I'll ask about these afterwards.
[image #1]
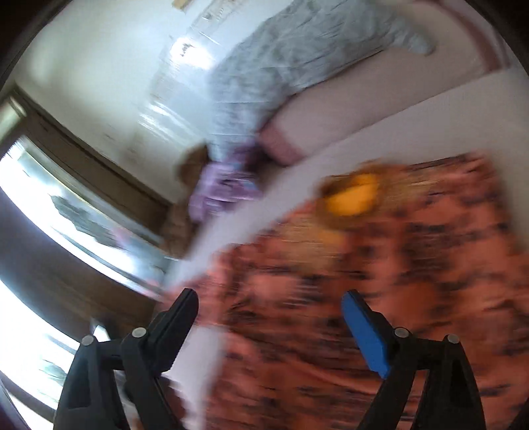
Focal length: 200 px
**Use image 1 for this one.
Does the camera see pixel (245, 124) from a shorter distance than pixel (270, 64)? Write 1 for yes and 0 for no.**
0

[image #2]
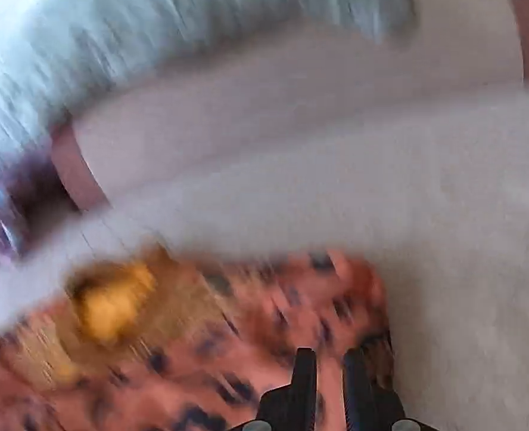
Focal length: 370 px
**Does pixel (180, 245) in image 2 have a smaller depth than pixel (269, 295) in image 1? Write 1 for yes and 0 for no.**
0

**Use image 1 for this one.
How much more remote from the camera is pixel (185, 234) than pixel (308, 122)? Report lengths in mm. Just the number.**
242

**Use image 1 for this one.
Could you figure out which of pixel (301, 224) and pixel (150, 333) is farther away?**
pixel (301, 224)

